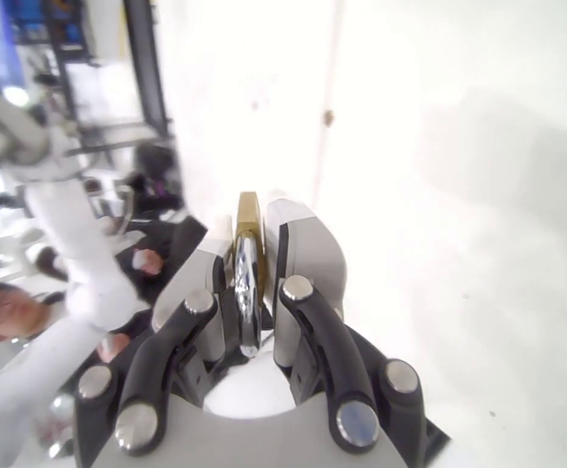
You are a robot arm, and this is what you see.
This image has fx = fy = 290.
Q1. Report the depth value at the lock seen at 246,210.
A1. The camera is 12 centimetres from the lock seen at 246,210.

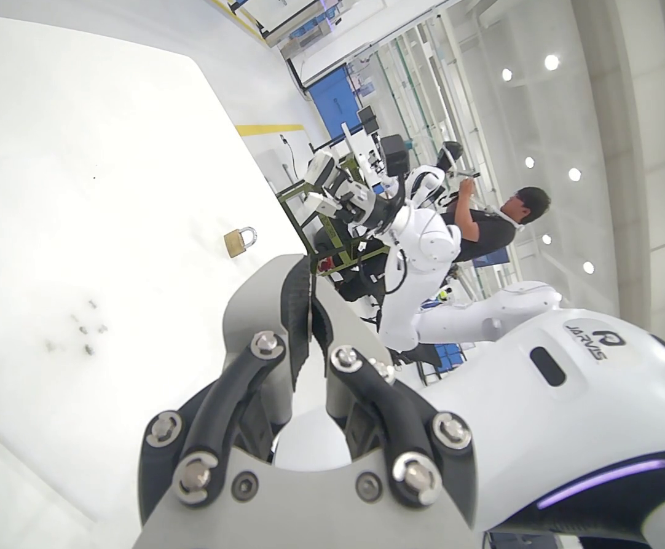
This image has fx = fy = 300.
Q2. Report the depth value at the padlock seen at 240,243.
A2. The camera is 52 centimetres from the padlock seen at 240,243.

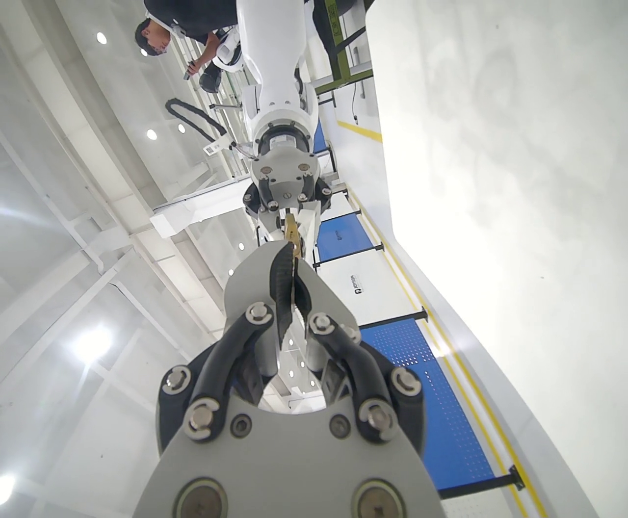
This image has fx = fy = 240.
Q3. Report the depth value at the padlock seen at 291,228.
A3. The camera is 18 centimetres from the padlock seen at 291,228.

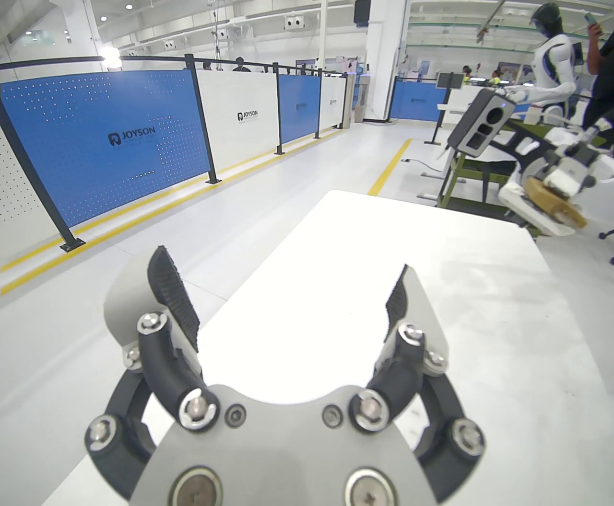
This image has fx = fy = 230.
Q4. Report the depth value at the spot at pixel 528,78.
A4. The camera is 409 centimetres from the spot at pixel 528,78.

